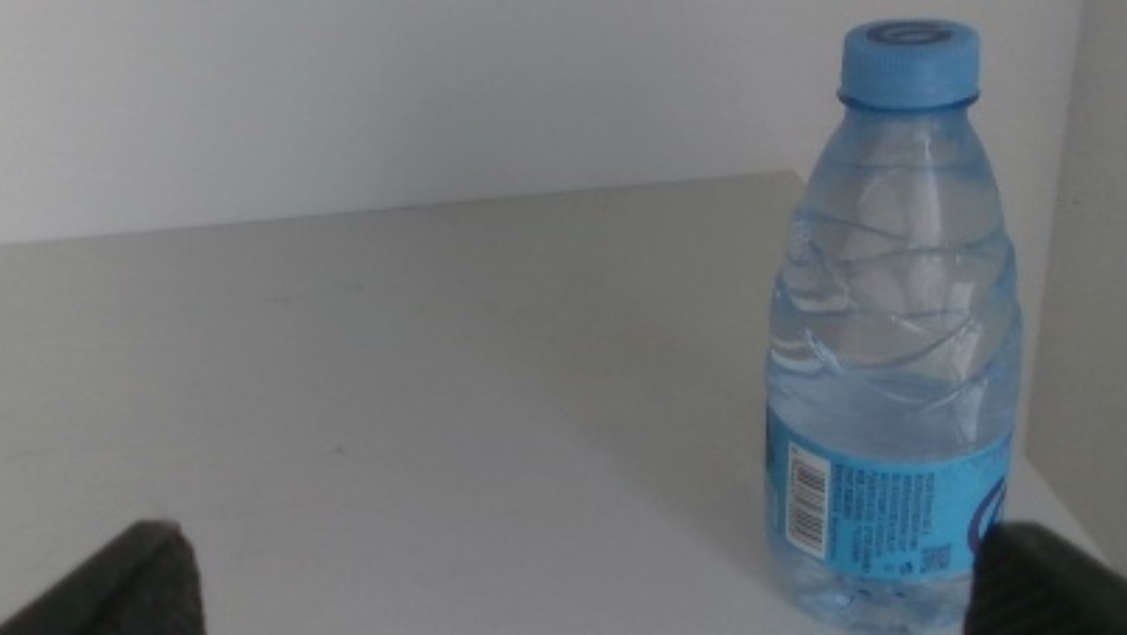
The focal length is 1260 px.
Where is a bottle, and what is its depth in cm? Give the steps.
Position in the image: (896, 325)
Endpoints: (893, 20), (893, 633)
Size in pixels = 633 - 20 = 613 px
Real size: about 16.4 cm
Distance from the camera = focal length * real size / size in pixels = 1260 * 16.4 / 613 = 33.7 cm
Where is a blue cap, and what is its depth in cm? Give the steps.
Position in the image: (907, 57)
Endpoints: (843, 65), (977, 65)
Size in pixels = 977 - 843 = 134 px
Real size: about 3.1 cm
Distance from the camera = focal length * real size / size in pixels = 1260 * 3.1 / 134 = 29.1 cm
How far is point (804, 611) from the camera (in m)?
0.360
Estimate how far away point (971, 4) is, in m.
0.630
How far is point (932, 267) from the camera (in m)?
0.310
